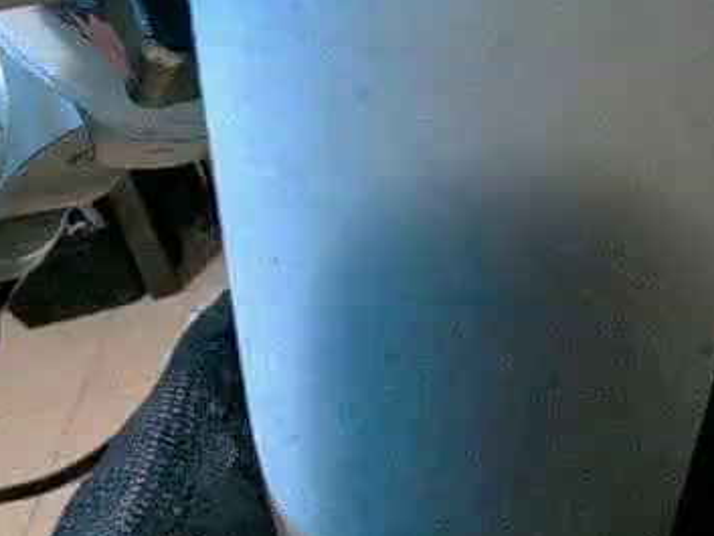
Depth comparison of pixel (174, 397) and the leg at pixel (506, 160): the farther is pixel (174, 397).
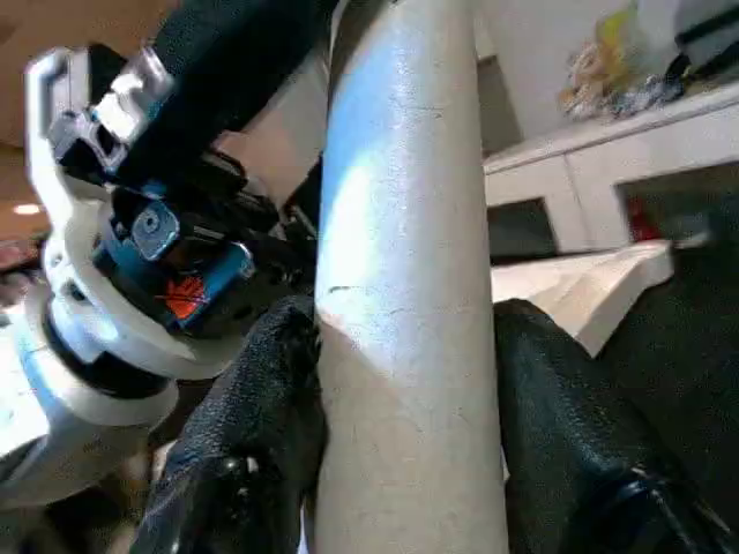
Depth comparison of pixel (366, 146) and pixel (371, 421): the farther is pixel (366, 146).
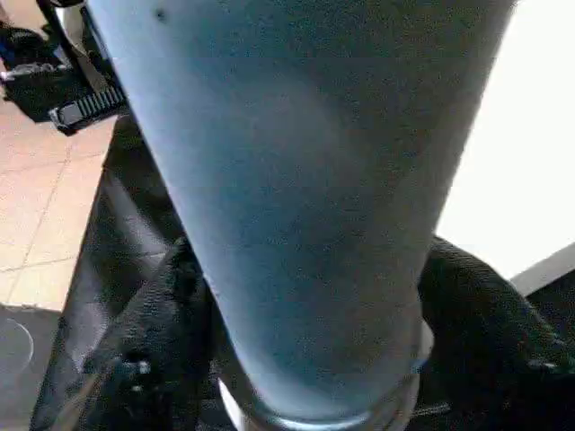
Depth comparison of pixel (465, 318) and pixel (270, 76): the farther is pixel (465, 318).
